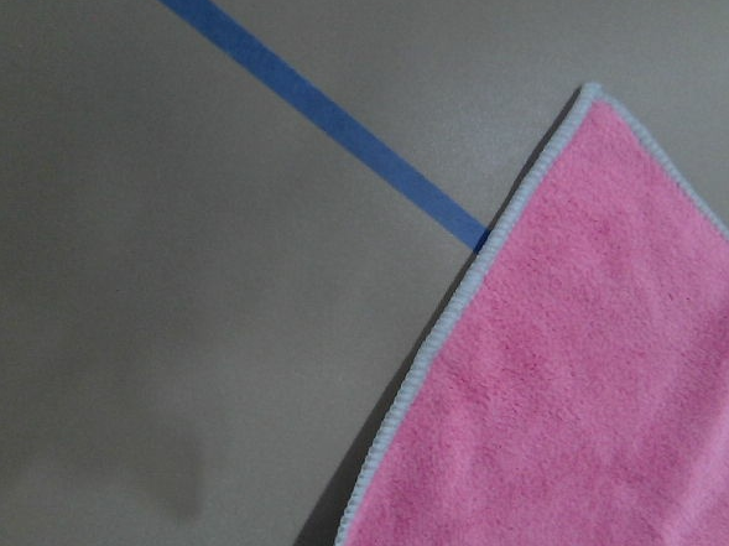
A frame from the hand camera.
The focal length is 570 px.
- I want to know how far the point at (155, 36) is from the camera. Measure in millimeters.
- Around 167 millimeters.
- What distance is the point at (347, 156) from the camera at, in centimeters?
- Around 18.7 centimeters.
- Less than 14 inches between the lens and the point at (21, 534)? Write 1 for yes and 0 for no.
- 1
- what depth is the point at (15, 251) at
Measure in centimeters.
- Around 15.4 centimeters.
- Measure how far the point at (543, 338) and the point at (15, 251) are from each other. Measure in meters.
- Around 0.173 meters.
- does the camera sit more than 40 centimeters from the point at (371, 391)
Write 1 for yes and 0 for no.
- 0
